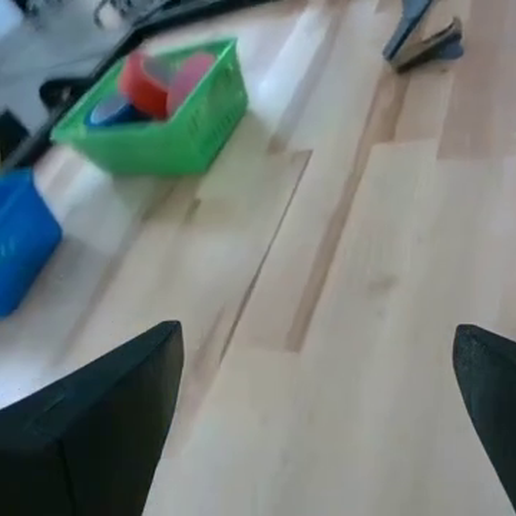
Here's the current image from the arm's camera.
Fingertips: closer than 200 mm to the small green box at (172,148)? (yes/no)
no
